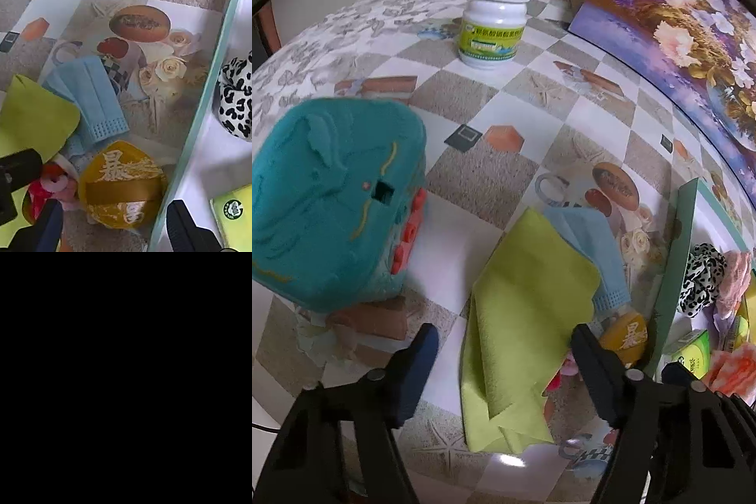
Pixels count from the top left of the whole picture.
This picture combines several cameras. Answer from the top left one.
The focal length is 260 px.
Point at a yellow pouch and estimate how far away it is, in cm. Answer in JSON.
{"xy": [122, 182], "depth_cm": 14.8}
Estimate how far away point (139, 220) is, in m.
0.149
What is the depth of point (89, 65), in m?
0.185
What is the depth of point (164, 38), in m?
0.197
